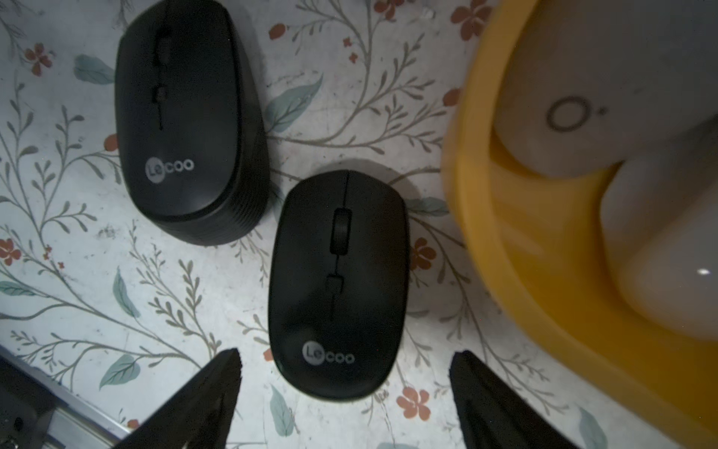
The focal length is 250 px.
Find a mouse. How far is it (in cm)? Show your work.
Pixel: (340, 257)
Edge pixels: (270, 278), (407, 291)
Apparent size = √((407 - 270)² + (291 - 278)²) = 138 px
Actual size ≈ 5.7 cm
Depth = focal length · actual size / apparent size = 250 · 5.7 / 138 = 10.3 cm
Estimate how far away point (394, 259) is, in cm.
10.4
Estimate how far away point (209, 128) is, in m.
0.097
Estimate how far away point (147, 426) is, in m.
0.061
